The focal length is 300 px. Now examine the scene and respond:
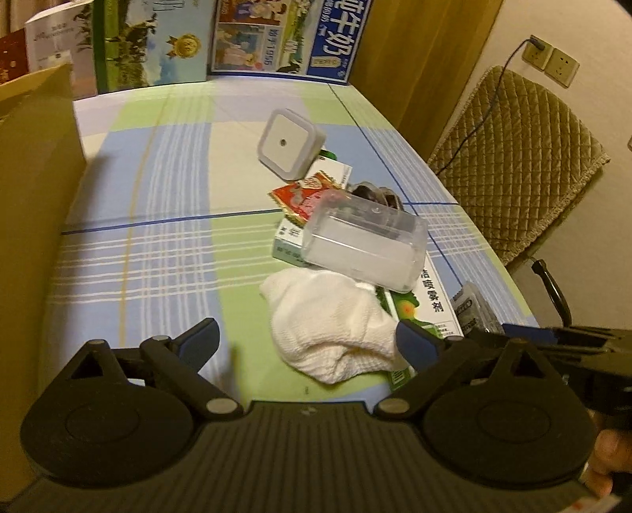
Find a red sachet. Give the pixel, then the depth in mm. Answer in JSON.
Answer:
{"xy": [304, 197], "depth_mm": 235}

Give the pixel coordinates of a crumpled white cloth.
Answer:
(332, 328)

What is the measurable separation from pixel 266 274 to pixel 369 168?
21.2 cm

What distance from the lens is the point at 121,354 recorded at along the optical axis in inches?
3.13

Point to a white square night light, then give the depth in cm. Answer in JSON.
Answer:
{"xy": [290, 140], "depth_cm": 28.8}

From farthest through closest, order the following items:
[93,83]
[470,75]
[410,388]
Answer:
[470,75]
[93,83]
[410,388]

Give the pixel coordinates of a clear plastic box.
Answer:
[363,245]

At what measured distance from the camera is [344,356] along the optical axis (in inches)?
6.91

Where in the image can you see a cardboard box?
(36, 190)

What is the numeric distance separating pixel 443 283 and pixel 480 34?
0.847m

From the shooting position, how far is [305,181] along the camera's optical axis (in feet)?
0.811

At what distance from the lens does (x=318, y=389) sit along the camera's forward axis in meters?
0.183

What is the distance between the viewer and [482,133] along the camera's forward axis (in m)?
0.679

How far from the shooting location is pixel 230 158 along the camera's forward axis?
31.6 cm

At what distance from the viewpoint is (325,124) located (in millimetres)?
417

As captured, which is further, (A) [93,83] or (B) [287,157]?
(A) [93,83]

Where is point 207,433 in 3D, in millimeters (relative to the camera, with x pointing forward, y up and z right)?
(50, -38, -21)

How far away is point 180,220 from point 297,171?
0.126 m

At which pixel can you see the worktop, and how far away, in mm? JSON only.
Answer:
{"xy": [158, 197], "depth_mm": 259}

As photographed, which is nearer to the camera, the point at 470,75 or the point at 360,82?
the point at 360,82

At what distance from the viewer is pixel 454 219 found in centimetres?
34.0

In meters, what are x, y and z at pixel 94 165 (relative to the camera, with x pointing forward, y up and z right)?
(0.267, 0.099, -0.251)

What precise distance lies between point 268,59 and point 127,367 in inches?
22.16
